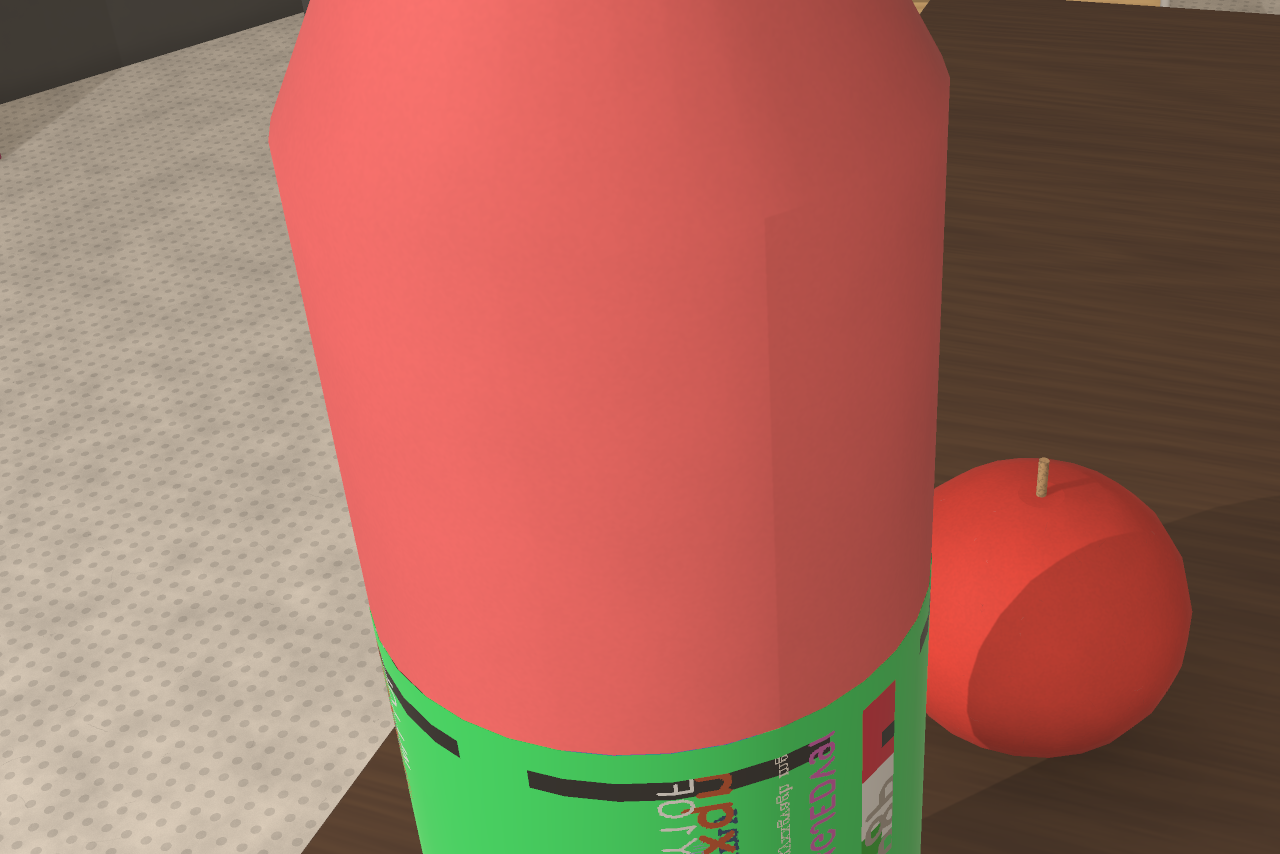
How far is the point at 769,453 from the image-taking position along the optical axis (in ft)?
0.632

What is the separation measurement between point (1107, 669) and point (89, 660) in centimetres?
126.2

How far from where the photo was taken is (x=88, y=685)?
144.0 centimetres

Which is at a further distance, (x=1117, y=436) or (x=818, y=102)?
(x=1117, y=436)

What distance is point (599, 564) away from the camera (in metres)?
0.198

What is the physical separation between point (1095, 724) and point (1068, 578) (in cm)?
3.8

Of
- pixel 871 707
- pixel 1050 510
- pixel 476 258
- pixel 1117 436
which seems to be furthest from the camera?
pixel 1117 436

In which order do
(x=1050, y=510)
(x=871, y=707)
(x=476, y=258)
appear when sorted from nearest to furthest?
1. (x=476, y=258)
2. (x=871, y=707)
3. (x=1050, y=510)

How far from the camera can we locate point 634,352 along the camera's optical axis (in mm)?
180

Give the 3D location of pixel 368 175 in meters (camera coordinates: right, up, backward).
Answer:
(-0.031, 0.028, -0.181)

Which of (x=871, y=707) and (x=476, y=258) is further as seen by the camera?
(x=871, y=707)

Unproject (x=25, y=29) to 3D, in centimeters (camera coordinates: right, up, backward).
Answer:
(-100.1, 64.8, -261.0)

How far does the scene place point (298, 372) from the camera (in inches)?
73.33

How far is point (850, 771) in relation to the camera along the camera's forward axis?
23.2 cm

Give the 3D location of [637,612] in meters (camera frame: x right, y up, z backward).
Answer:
(0.000, -0.023, -0.202)

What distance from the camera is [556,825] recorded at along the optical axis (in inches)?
8.95

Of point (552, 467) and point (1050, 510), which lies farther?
point (1050, 510)

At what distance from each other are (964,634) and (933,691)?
2.1 cm

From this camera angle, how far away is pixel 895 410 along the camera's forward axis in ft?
0.673

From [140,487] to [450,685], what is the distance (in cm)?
155.3

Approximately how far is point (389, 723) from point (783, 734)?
3.921ft

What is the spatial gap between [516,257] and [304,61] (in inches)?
1.63

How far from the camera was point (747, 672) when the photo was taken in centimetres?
21.1
